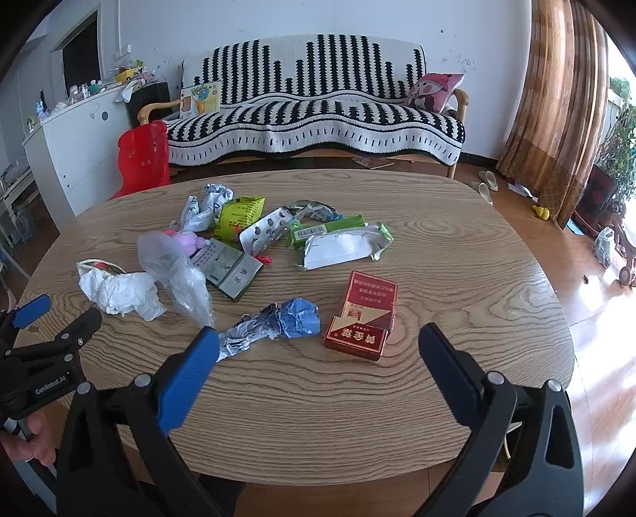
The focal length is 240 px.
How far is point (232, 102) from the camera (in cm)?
120.4
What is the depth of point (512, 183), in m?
1.544
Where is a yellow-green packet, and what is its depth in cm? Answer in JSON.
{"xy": [238, 216], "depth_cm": 31.7}
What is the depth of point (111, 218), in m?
0.426
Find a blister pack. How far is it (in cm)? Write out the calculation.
Location: (266, 231)
Opposite edges: (257, 221), (274, 240)
Size in the image = √((274 − 257)² + (240 − 221)²) = 25 px
Actual size ≈ 3.6 cm
Distance = focal length × actual size ÷ size in the image = 240 × 3.6 ÷ 25 = 34.6 cm
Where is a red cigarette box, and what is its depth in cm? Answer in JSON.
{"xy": [363, 314], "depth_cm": 23.5}
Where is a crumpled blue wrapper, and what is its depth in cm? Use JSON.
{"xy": [274, 321], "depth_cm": 21.7}
